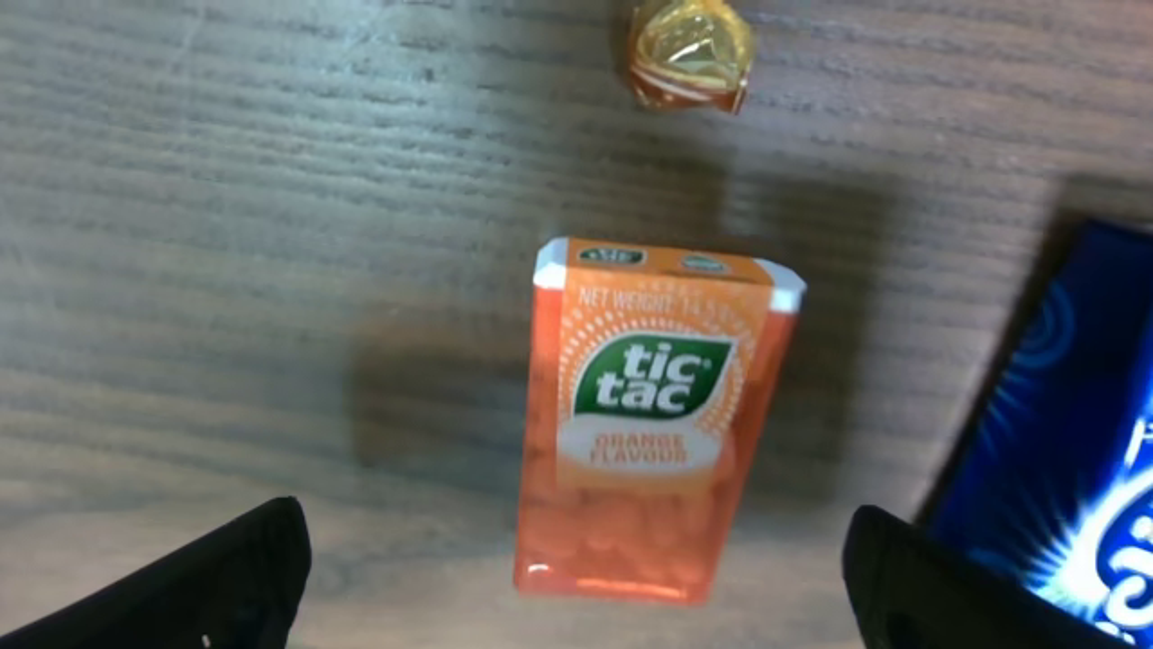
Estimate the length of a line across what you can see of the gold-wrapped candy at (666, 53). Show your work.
True size ≈ 1.8 cm
Edge pixels: (619, 51), (752, 58)
Size in the image = √((752 - 619)² + (58 - 51)²) = 133 px
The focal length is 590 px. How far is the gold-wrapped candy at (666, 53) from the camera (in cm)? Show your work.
Distance = focal length × true size / size in the image = 590 × 1.8 / 133 = 8.0 cm
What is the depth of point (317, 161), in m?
0.085
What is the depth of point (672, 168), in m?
0.086
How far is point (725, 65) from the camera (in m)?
0.079
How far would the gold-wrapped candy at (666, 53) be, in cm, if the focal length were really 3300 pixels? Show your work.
Distance = focal length × true size / size in the image = 3300 × 1.8 / 133 = 44.7 cm
